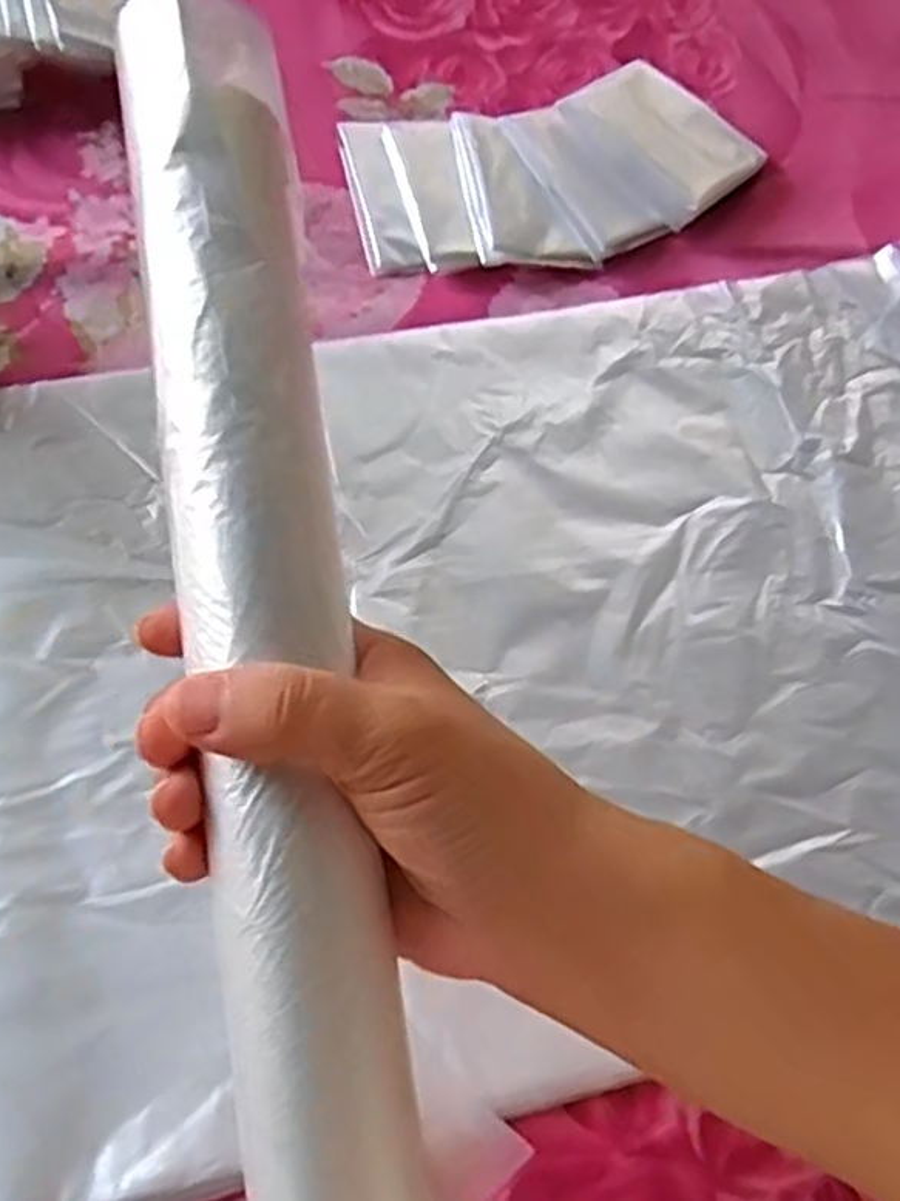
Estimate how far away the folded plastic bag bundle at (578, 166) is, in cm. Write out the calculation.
Endpoints: (359, 233), (762, 149)
Actual span ≈ 19.6 cm
Span in the image = √((762 − 359)² + (233 − 149)²) = 412 px
Focal length ≈ 990 px
Depth = focal length × actual span ÷ span in the image = 990 × 19.6 ÷ 412 = 47.1 cm
